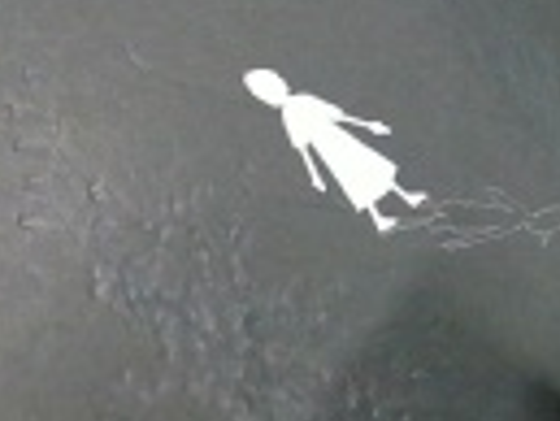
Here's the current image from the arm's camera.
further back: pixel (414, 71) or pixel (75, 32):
Pixel (414, 71).
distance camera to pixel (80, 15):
11 centimetres.
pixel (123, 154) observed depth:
10 centimetres.
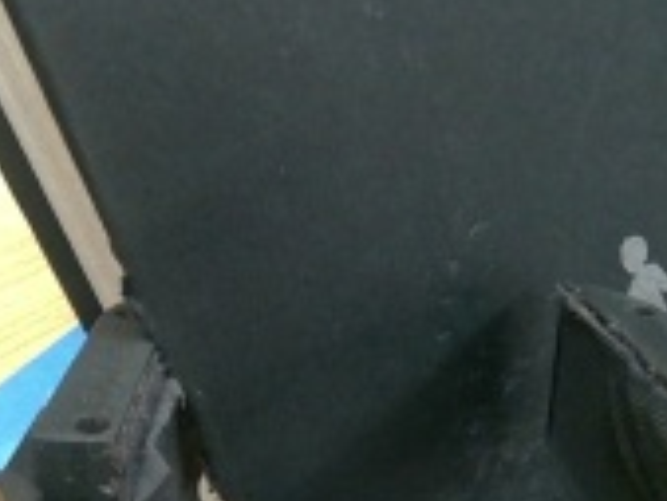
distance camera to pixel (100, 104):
8 centimetres.
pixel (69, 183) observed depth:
8 centimetres.
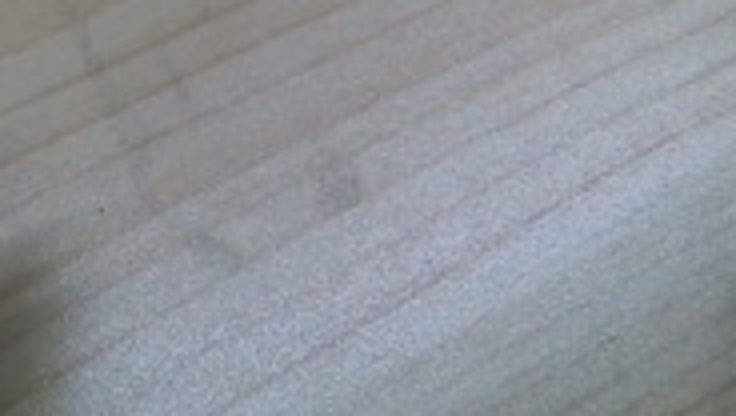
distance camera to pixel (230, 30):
11 centimetres.
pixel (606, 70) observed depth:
12 centimetres.
